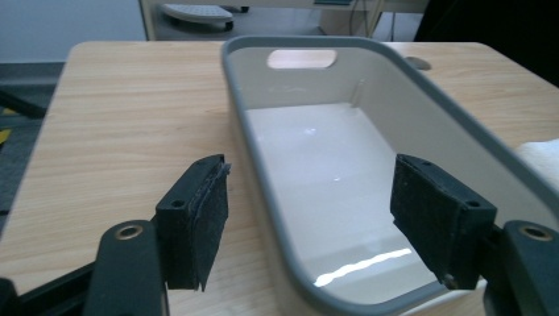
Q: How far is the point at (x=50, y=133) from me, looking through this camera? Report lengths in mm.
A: 282 mm
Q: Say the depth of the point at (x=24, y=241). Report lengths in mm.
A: 208 mm
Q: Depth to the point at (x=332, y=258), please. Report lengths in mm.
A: 230 mm
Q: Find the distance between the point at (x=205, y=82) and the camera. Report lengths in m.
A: 0.380 m
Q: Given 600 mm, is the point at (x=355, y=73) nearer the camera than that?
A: Yes
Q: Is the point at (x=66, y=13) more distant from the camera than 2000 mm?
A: No
